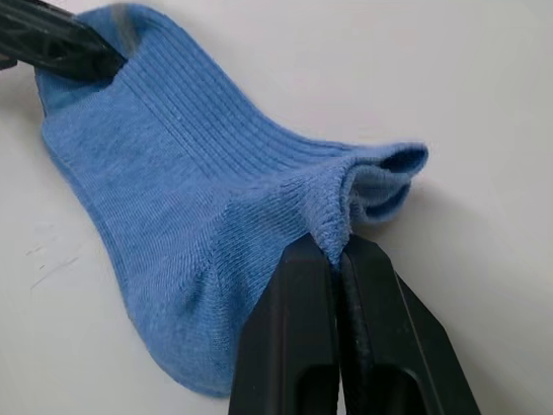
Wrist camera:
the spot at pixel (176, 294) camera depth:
111 millimeters.
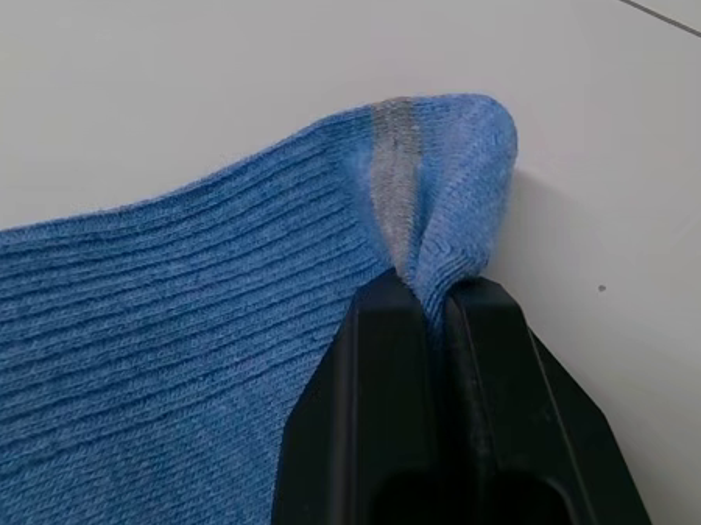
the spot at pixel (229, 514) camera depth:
81 millimeters.
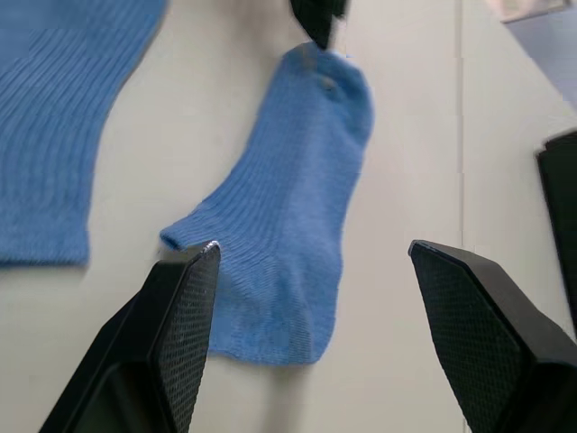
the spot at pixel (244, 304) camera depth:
148 millimeters.
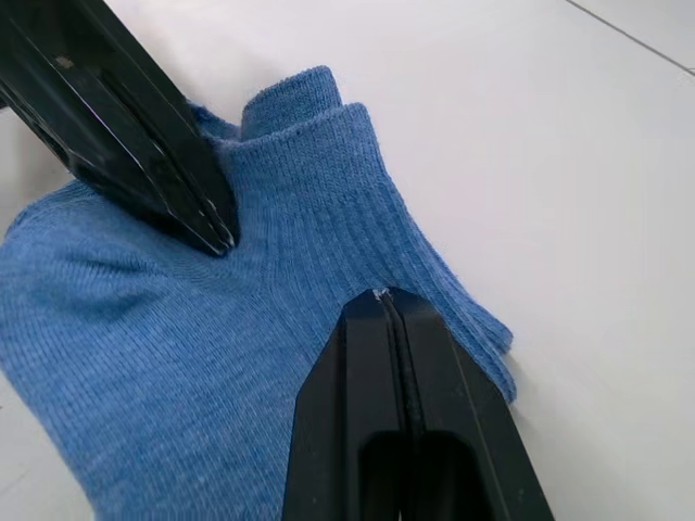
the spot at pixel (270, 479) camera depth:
71 millimeters.
